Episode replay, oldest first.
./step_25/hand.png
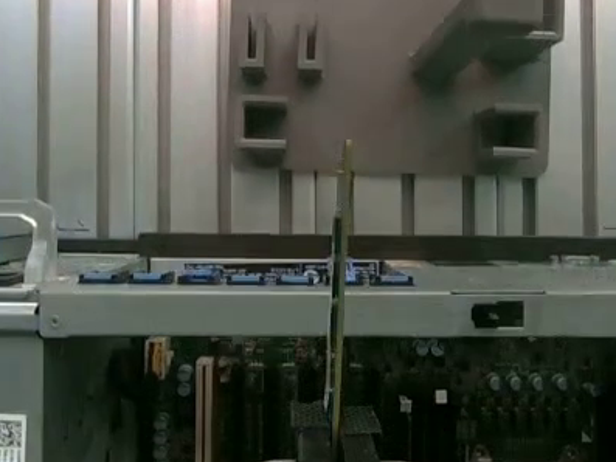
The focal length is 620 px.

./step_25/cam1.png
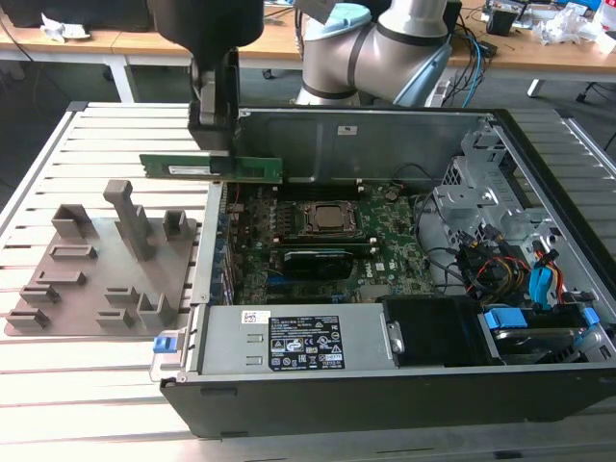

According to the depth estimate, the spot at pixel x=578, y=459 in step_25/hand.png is 38.9 cm from the camera.
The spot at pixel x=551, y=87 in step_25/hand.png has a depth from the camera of 40.0 cm.
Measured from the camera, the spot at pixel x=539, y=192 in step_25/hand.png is 40.3 cm away.
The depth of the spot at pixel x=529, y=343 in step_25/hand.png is 38.7 cm.
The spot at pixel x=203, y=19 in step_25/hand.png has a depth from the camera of 39.3 cm.
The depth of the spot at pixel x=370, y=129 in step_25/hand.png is 39.4 cm.
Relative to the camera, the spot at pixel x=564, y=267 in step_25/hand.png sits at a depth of 34.3 cm.
